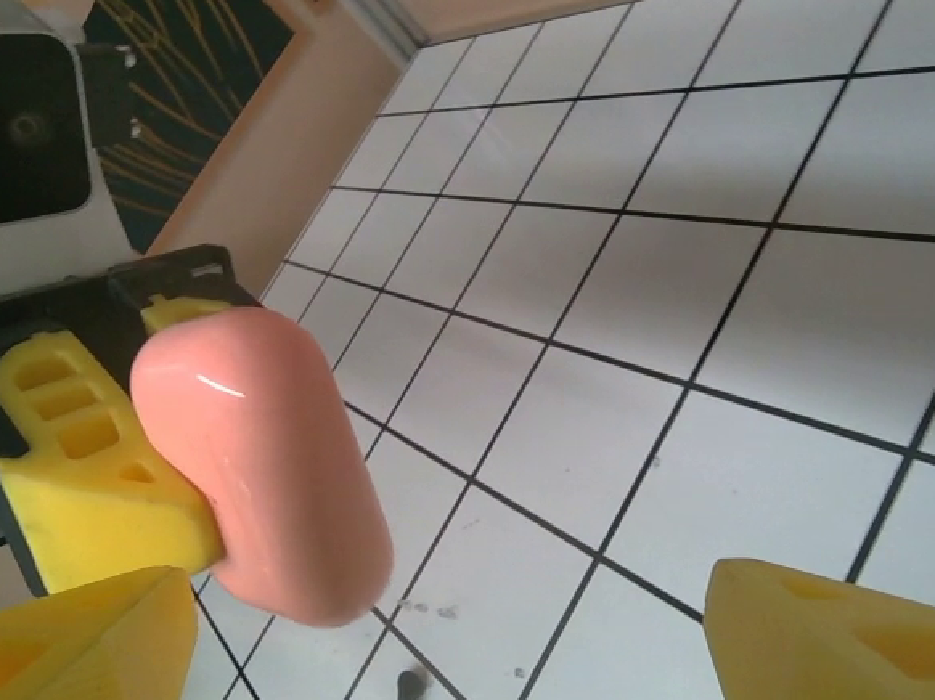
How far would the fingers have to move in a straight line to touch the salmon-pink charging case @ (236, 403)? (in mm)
43
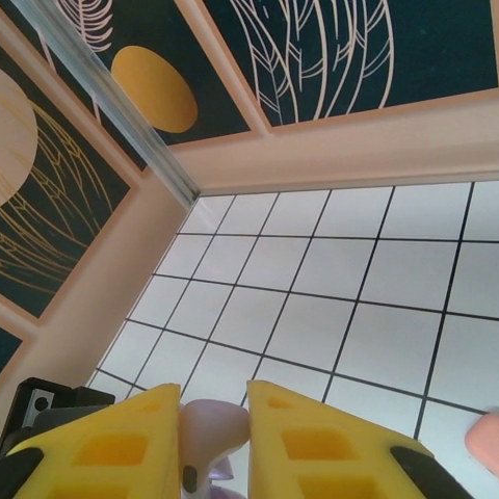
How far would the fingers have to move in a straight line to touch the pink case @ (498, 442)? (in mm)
373
